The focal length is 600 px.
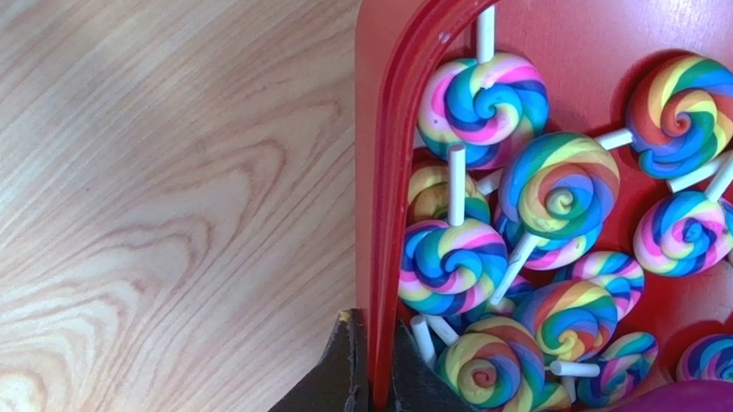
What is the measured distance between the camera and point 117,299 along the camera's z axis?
16.9 centimetres

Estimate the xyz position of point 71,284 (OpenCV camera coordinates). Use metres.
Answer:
(-0.081, 0.022, 0.166)

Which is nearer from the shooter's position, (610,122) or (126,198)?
(610,122)

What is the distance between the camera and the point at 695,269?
0.476ft

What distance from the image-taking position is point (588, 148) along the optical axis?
0.409 ft

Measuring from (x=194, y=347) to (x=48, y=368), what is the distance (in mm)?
43

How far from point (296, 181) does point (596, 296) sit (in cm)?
8.2

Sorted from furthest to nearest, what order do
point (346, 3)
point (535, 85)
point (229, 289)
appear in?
point (229, 289)
point (346, 3)
point (535, 85)

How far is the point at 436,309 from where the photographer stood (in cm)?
13.5

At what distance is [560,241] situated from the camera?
13.5cm

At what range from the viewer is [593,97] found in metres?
0.13

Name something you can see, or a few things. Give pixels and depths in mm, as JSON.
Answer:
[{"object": "red tray", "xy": [381, 123], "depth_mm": 95}]

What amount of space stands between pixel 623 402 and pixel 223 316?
0.375 ft

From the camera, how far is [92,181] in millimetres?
156

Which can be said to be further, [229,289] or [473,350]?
[229,289]

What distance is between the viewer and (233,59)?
0.15 metres

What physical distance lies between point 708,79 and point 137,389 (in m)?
0.17

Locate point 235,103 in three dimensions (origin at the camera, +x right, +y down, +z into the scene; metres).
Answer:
(-0.033, -0.025, 0.154)
